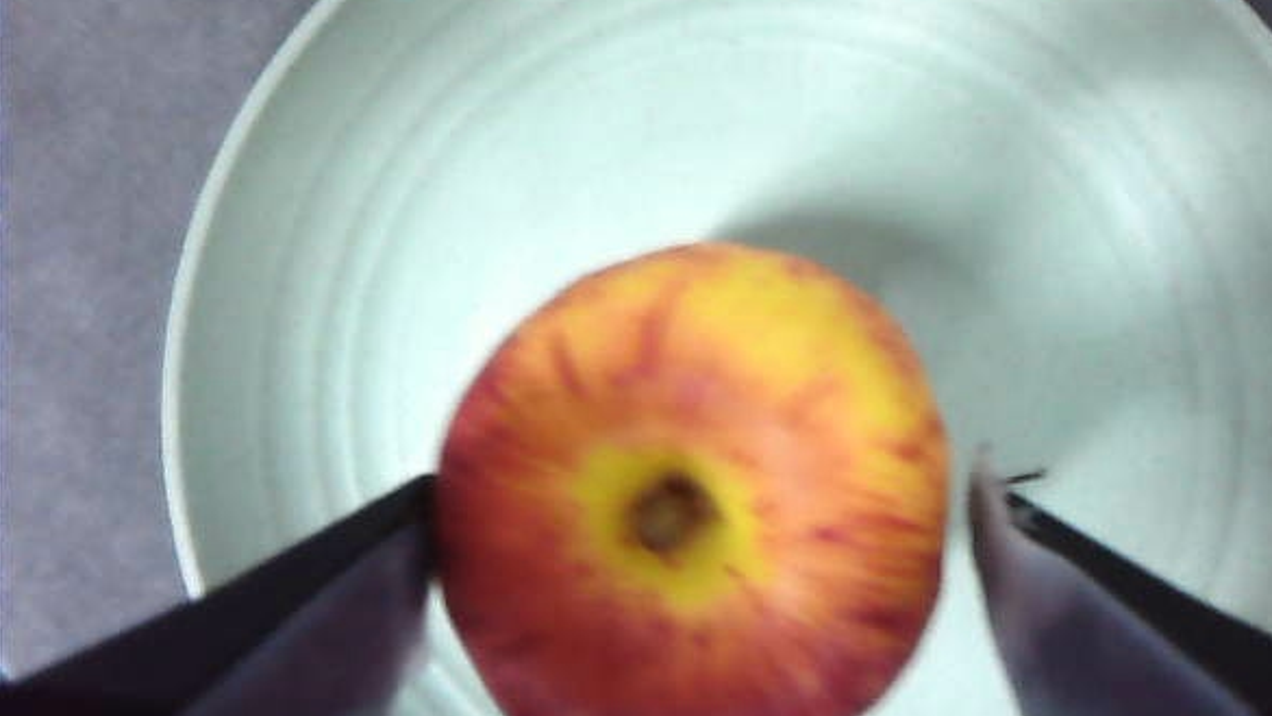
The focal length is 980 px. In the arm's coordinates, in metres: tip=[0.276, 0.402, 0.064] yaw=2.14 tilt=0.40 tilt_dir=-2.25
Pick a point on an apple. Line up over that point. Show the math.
Apple: pixel (694, 512)
Going straight down, the gripper lands at: (710, 501)
Error right in the picture ≈ 0.001 m
Error up in the picture ≈ 0.002 m
Picture right, in the arm's axes = (cos(yaw), sin(yaw)) = (cos(2.14), sin(2.14)) = (-0.539, 0.842)
Picture up, in the arm's axes = (-sin(yaw), cos(yaw)) = (-0.842, -0.539)
Move = error right × picture right + error up × picture up = 0.001 × (-0.539, 0.842) + 0.002 × (-0.842, -0.539) = (-0.002, 0.000) m
Goal = tip + move = (0.276, 0.402) + (-0.002, 0.000) = (0.274, 0.402) m
Length of the move = √((-0.002)² + 0.000²) = 0.002 m
Already lined up (within 0.02 m)? 0.002 < 0.02, so yes
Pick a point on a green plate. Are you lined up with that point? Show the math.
Green plate: pixel (651, 55)
Going straight down, the gripper lands at: (710, 501)
Error right in the picture ≈ -0.017 m
Error up in the picture ≈ 0.073 m
Picture right, in the arm's axes = (cos(yaw), sin(yaw)) = (cos(2.14), sin(2.14)) = (-0.539, 0.842)
Picture up, in the arm's axes = (-sin(yaw), cos(yaw)) = (-0.842, -0.539)
Move = error right × picture right + error up × picture up = -0.017 × (-0.539, 0.842) + 0.073 × (-0.842, -0.539) = (-0.052, -0.054) m
Goal = tip + move = (0.276, 0.402) + (-0.052, -0.054) = (0.224, 0.348) m
Length of the move = √((-0.052)² + (-0.054)²) = 0.075 m
Lined up (within 0.02 m)? 0.075 ≥ 0.02, so no
